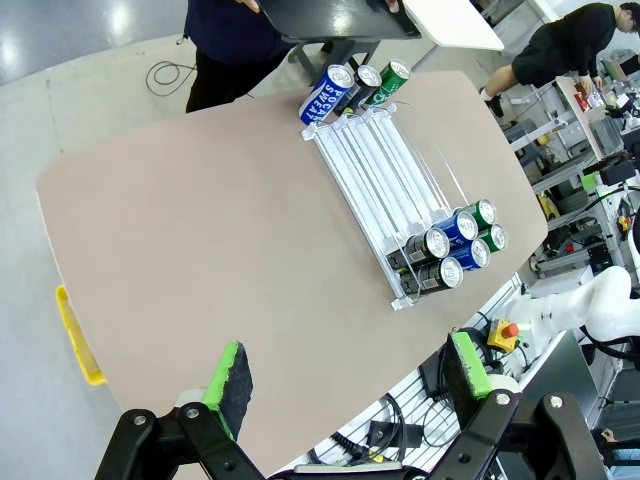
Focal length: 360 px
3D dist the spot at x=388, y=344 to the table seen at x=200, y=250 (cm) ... 37
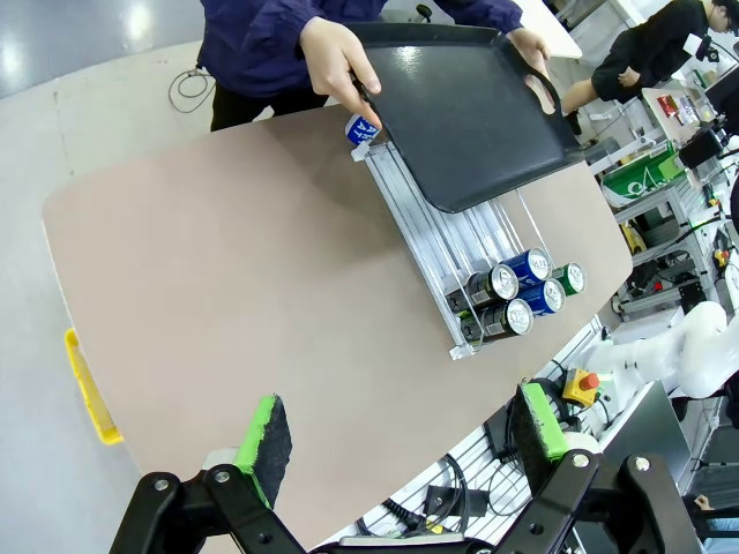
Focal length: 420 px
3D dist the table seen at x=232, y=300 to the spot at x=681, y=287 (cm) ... 251
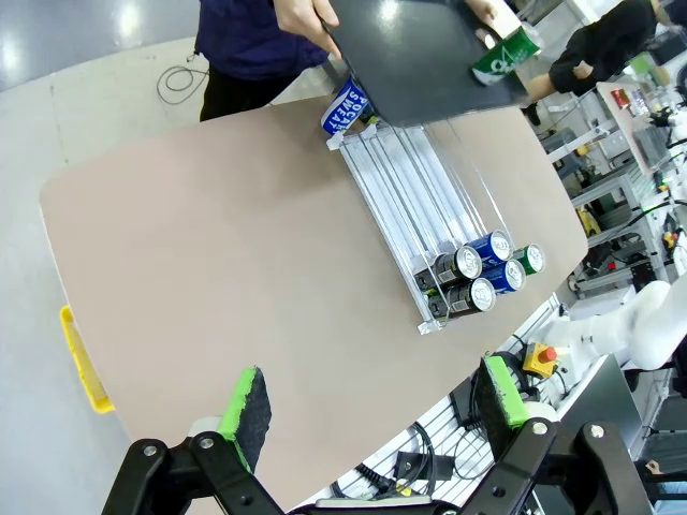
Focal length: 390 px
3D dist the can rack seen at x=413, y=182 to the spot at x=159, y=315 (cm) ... 51
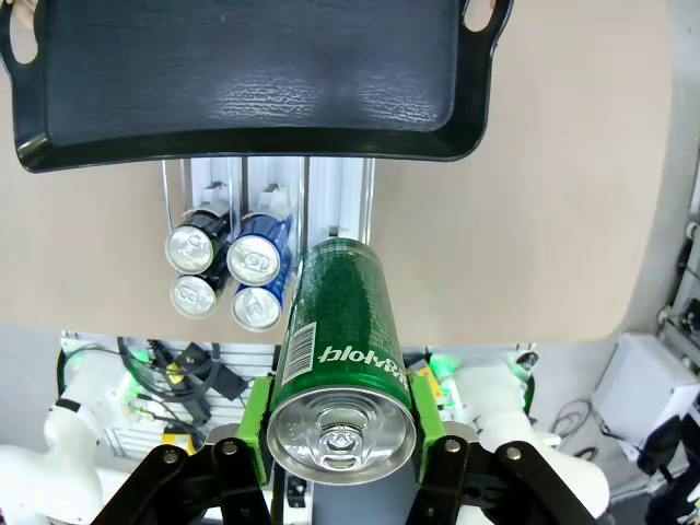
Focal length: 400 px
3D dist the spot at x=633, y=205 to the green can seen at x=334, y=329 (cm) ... 60
